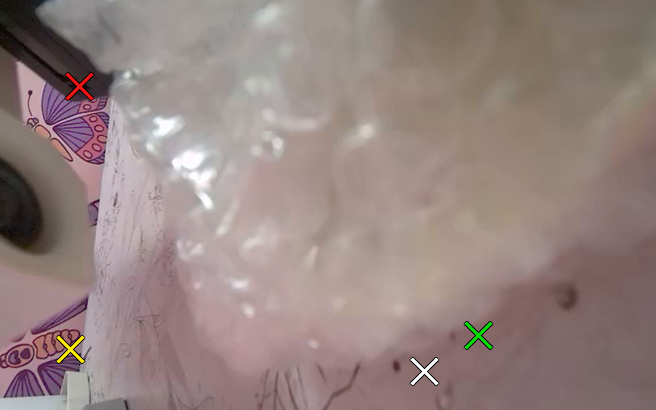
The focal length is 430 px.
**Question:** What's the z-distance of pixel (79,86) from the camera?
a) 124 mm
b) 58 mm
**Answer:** a) 124 mm

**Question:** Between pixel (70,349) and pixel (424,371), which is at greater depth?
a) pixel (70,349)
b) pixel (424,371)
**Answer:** a) pixel (70,349)

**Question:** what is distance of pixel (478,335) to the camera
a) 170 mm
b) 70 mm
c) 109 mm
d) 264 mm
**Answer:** b) 70 mm

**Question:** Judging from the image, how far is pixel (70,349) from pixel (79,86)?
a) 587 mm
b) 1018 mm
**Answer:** a) 587 mm

